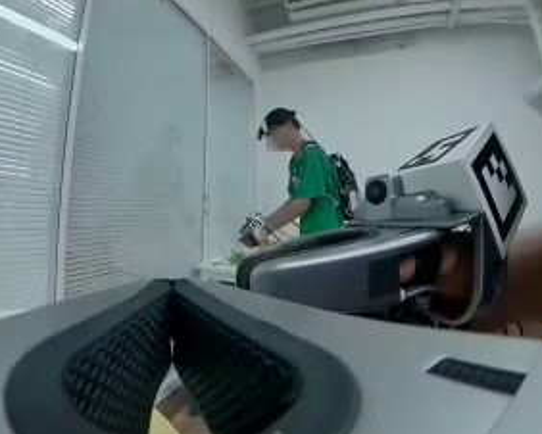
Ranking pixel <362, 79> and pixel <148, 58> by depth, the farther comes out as pixel <362, 79>.
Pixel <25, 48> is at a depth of 59.0 cm.
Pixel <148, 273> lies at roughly 134.4 cm from the camera.
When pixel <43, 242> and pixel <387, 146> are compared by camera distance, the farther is pixel <387, 146>.
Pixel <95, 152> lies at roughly 94.8 cm from the camera.
